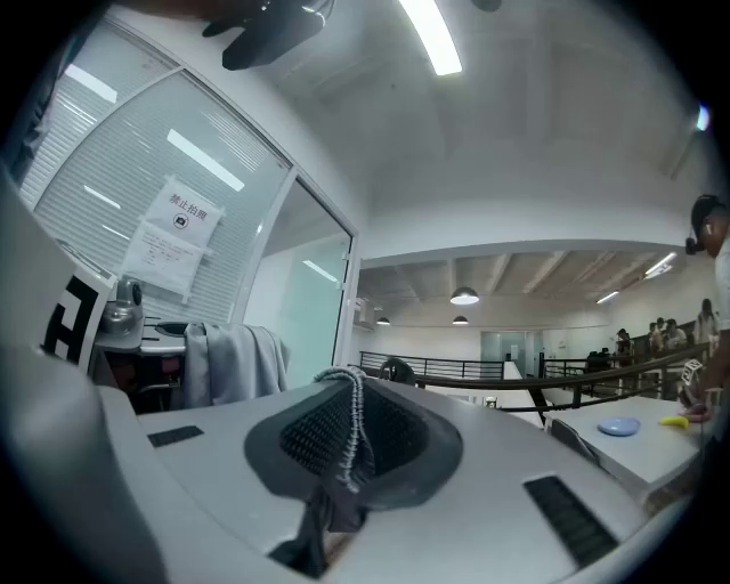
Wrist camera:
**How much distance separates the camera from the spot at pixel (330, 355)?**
1466 millimetres

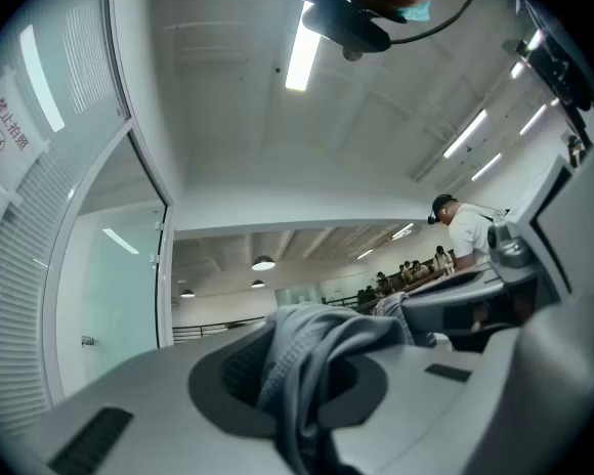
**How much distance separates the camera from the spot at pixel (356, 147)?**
2756 millimetres

